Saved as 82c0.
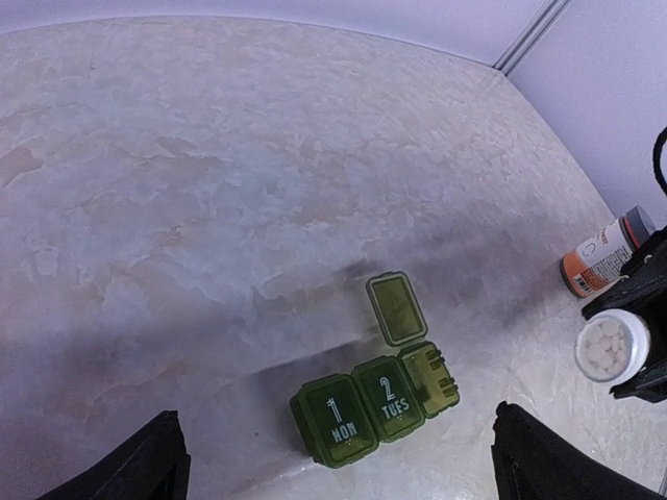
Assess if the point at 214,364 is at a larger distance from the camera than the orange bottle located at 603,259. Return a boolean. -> false
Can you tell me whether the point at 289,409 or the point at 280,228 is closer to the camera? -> point at 289,409
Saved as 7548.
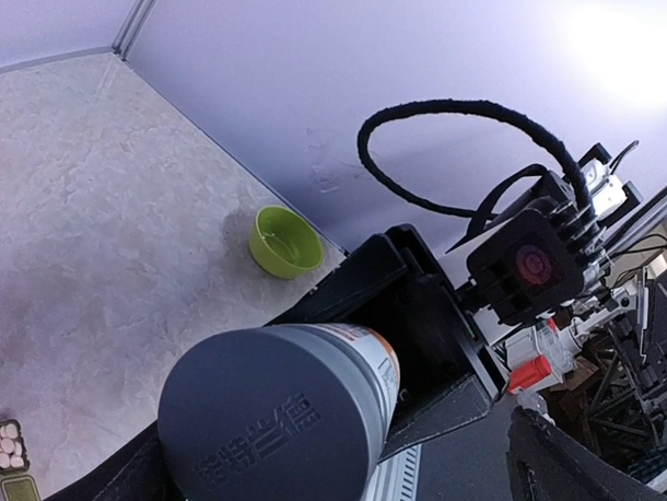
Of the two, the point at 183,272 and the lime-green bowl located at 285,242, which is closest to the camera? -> point at 183,272
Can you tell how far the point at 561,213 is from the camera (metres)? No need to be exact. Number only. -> 0.11
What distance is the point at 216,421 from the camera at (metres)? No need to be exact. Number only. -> 0.08
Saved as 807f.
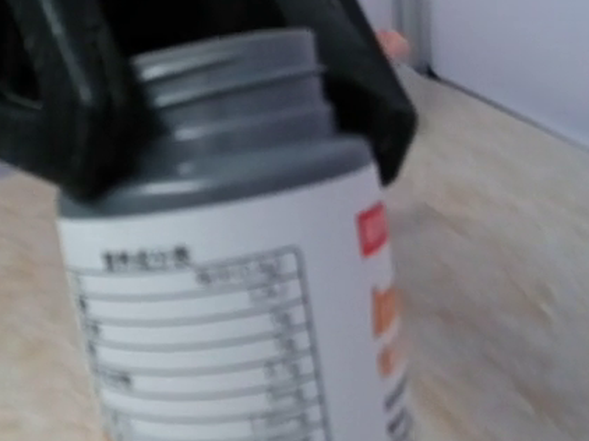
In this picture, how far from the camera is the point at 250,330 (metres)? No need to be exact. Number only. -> 0.09
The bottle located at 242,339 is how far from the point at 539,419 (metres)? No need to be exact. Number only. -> 0.34
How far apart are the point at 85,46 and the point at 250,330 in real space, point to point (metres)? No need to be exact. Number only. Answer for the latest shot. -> 0.04
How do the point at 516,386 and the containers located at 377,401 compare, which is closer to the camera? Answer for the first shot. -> containers located at 377,401
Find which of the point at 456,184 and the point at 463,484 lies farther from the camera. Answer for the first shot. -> point at 456,184
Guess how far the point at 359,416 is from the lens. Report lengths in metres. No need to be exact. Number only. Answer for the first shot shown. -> 0.16
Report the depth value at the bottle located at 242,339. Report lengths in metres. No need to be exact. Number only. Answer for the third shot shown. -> 0.09
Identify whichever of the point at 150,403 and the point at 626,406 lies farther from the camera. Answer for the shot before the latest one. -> point at 626,406
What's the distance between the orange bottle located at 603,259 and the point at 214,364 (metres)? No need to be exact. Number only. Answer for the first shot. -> 0.35
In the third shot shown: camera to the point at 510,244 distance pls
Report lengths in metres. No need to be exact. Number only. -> 0.54
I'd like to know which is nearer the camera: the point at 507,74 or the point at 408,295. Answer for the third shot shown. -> point at 408,295
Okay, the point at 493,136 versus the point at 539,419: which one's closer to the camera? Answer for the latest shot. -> point at 539,419
